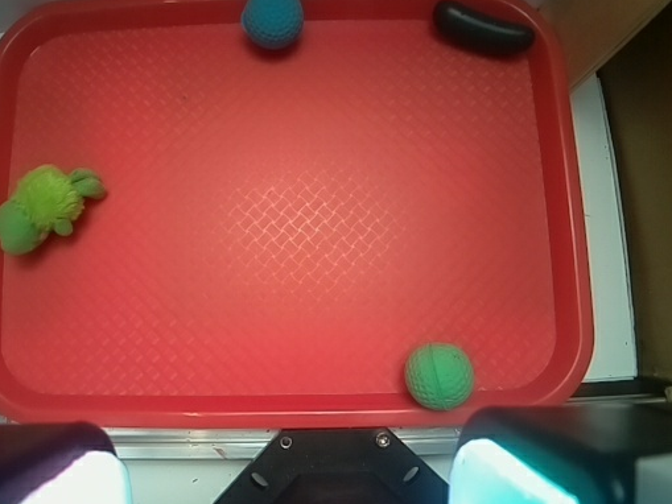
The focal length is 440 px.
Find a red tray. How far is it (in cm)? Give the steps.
Position in the image: (269, 220)
Endpoints: (279, 56), (279, 428)
Size in the image = 428 - 56 = 372 px
Physical size ≈ 26.2 cm
Distance from the camera = focal length · physical size / size in the image = 440 · 26.2 / 372 = 31.0 cm
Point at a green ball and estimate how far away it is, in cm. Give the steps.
Position in the image: (440, 375)
Endpoints: (405, 377), (473, 377)
Size in the image = 473 - 405 = 68 px
Physical size ≈ 4.0 cm
Distance from the camera = focal length · physical size / size in the image = 440 · 4.0 / 68 = 25.9 cm
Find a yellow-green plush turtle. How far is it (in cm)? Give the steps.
Position in the image: (41, 207)
Endpoints: (5, 252), (78, 168)
Size in the image = √((78 - 5)² + (252 - 168)²) = 111 px
Physical size ≈ 7.6 cm
Distance from the camera = focal length · physical size / size in the image = 440 · 7.6 / 111 = 30.1 cm
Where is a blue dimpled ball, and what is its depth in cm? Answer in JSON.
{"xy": [272, 17], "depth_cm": 29.4}
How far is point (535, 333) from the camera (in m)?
0.290
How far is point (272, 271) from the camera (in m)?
0.301
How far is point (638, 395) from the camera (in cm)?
29.1
